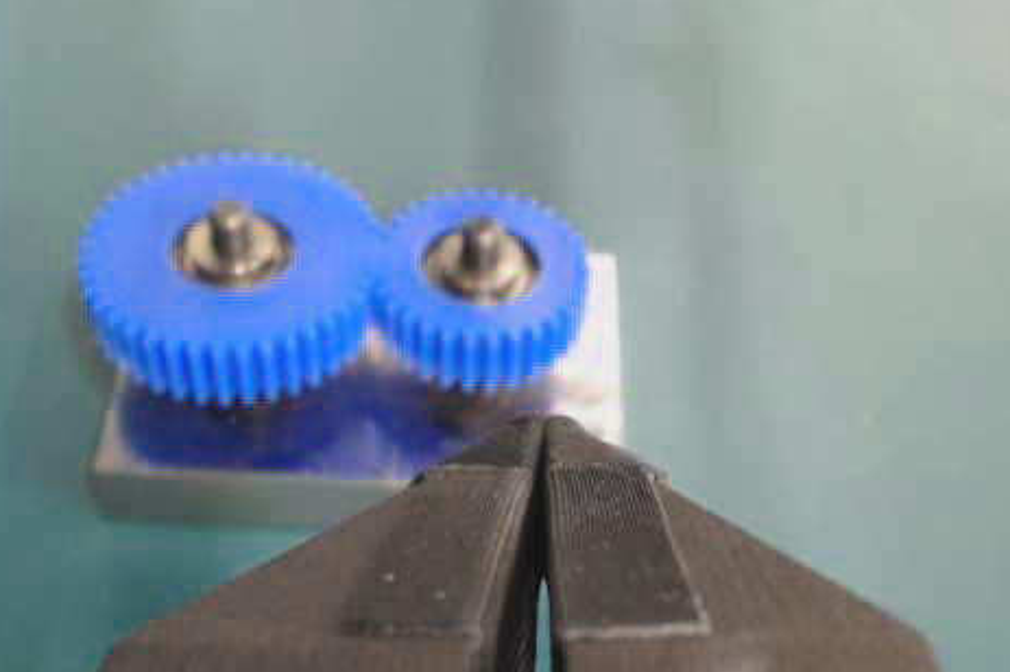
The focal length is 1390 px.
range to the larger gear at x=225, y=267: 389 millimetres
object width the larger gear at x=225, y=267: 78 millimetres
